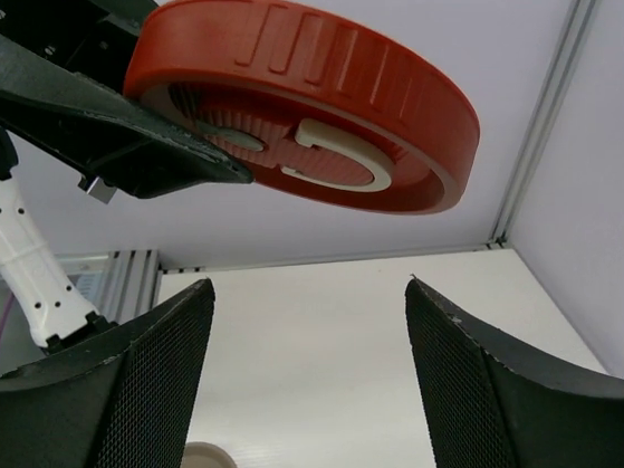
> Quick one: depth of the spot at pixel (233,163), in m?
0.130 m
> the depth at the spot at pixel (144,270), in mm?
806 mm
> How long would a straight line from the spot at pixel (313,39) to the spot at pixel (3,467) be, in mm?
92 mm
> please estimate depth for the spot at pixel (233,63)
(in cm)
9.8 cm
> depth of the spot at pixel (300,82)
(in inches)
3.8 in
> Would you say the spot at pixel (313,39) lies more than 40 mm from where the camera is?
yep
